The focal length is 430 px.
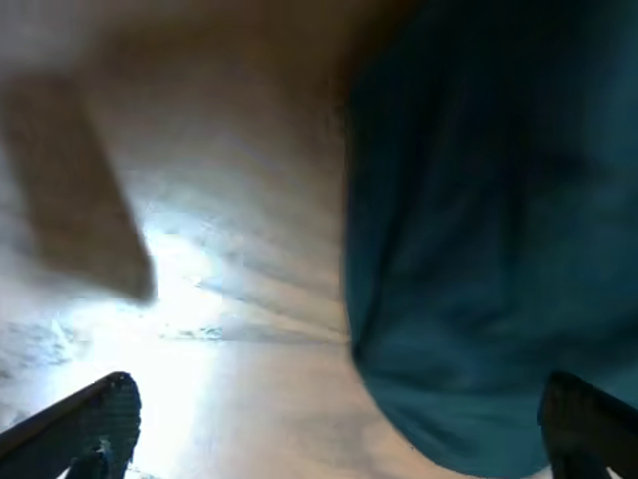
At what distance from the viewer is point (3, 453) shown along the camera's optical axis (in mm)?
61

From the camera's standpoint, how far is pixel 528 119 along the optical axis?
0.385 ft

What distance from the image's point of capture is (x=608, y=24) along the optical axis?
0.366ft

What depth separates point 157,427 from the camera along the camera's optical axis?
0.435ft

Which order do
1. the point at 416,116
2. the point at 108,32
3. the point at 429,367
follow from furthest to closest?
the point at 429,367 → the point at 416,116 → the point at 108,32

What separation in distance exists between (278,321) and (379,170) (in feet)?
0.171

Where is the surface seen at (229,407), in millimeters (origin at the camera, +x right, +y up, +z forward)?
(-28, -53, 136)

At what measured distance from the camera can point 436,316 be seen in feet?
0.425

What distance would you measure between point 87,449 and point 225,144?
2.63 inches

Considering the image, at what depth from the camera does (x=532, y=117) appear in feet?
0.387

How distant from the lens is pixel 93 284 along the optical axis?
10.7cm

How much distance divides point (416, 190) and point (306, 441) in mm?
98

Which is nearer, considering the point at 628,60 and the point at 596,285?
the point at 628,60

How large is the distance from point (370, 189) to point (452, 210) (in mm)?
26

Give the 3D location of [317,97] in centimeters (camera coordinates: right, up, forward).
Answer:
(0.0, 3.3, 10.1)

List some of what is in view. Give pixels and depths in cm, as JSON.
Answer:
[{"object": "bright glare", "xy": [176, 353], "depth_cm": 12.3}, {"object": "table", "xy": [222, 160], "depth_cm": 10.2}, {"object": "black shirt", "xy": [541, 226], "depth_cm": 13.4}]

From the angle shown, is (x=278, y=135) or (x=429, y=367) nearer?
(x=278, y=135)

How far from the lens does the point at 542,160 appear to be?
0.125 meters
